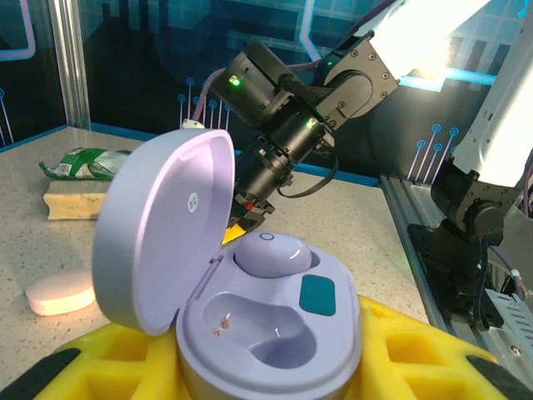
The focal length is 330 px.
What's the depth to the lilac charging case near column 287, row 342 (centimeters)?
6.8
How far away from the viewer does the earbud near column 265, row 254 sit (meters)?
0.086
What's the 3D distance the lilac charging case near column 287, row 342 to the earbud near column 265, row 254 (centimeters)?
2.4
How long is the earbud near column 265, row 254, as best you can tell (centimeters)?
2.1
